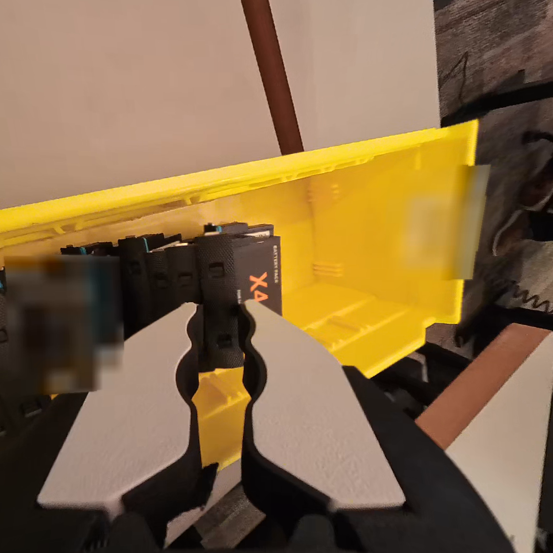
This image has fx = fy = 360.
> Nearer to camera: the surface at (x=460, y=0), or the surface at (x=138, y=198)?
The surface at (x=138, y=198)
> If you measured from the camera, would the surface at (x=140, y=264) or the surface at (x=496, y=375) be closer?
The surface at (x=140, y=264)
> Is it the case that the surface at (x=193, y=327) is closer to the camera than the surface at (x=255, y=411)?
No
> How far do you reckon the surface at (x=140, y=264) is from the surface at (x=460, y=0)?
69 inches
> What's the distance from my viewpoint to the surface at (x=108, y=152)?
7 inches
